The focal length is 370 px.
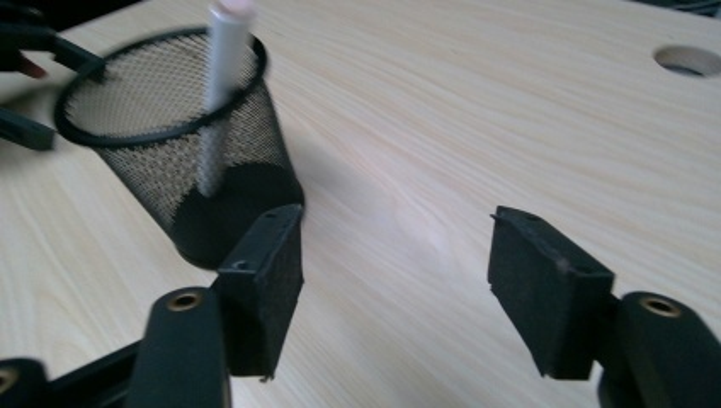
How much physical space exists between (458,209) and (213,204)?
0.137 metres

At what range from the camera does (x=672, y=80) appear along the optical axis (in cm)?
28.4

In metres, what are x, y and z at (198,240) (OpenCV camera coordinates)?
(-0.082, 0.019, 0.188)

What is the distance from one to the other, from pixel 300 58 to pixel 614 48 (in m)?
0.282

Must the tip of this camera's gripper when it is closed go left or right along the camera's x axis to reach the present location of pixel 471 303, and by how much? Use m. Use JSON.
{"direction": "right", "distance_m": 0.047}

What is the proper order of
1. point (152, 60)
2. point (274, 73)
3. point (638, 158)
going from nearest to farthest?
point (152, 60)
point (638, 158)
point (274, 73)

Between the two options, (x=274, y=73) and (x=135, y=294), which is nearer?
(x=135, y=294)

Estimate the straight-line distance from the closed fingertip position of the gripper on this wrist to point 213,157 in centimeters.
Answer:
8.3

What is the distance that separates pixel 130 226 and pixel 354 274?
0.497 feet

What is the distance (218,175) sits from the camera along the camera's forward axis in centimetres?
16.2

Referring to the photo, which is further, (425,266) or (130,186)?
(425,266)

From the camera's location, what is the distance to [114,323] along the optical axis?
0.193m

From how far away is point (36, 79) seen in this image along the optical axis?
340 millimetres

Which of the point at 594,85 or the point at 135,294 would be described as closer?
the point at 135,294

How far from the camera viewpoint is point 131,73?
0.592 ft

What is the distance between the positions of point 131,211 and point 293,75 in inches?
6.94

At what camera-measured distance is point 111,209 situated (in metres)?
0.249

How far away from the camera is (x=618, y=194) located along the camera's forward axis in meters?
0.220

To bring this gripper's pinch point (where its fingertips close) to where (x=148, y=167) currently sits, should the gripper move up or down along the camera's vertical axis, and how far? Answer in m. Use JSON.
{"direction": "up", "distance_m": 0.021}

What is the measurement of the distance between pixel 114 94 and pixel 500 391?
22.4 centimetres

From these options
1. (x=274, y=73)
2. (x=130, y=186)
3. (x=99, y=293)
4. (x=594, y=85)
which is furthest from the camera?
(x=274, y=73)

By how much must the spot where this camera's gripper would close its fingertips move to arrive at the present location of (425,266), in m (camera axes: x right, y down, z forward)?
(0.027, 0.027, 0.087)

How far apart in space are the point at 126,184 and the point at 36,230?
0.476ft

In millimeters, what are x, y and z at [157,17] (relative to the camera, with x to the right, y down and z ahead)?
(-242, -223, 439)

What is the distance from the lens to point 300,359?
174mm

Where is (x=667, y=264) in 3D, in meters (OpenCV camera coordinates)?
(0.158, 0.031, 0.189)

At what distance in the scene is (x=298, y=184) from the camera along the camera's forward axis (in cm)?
23.4
